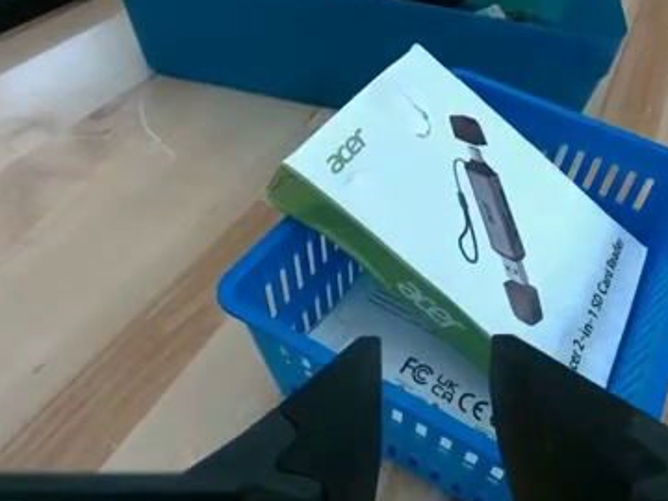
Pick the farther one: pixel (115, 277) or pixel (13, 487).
pixel (115, 277)
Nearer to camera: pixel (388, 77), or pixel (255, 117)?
pixel (388, 77)
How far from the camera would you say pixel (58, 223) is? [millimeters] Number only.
257
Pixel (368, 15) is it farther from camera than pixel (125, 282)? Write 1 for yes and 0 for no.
1
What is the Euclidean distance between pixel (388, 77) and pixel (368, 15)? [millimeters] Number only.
97
